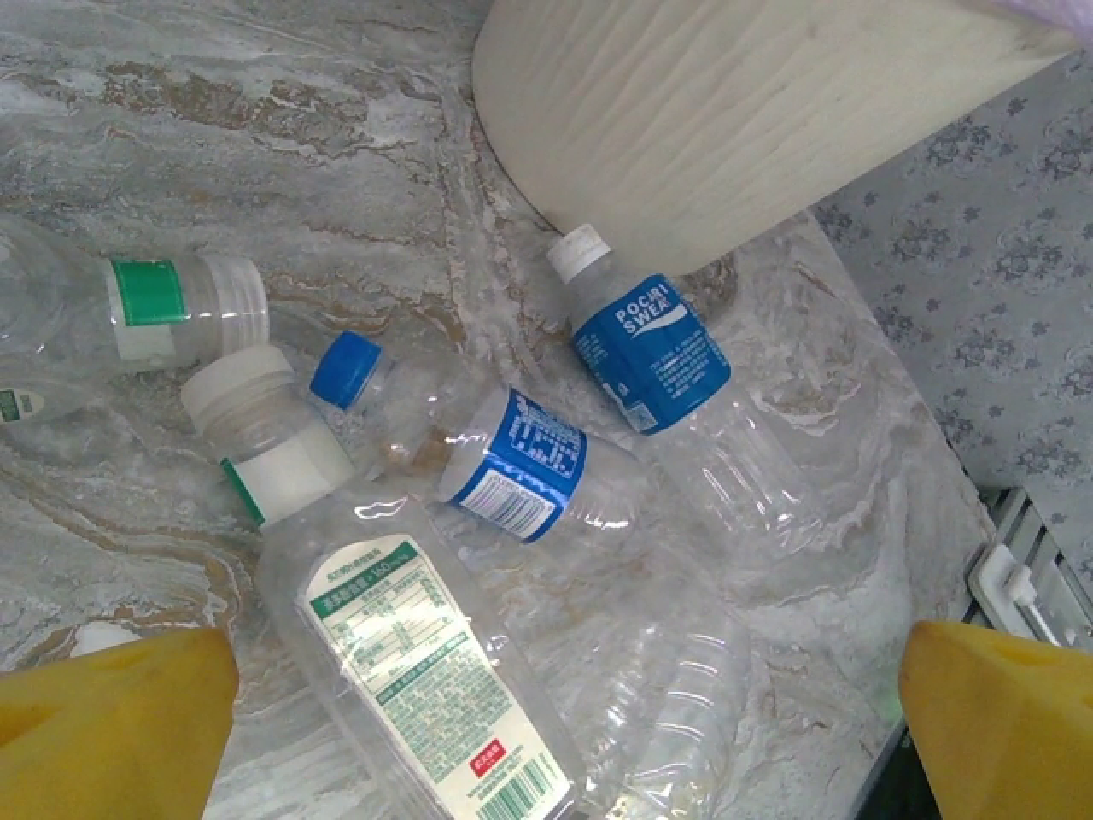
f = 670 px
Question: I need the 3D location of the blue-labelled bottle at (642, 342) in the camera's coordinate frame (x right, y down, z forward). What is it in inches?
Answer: 1.8, -1.4, 13.4

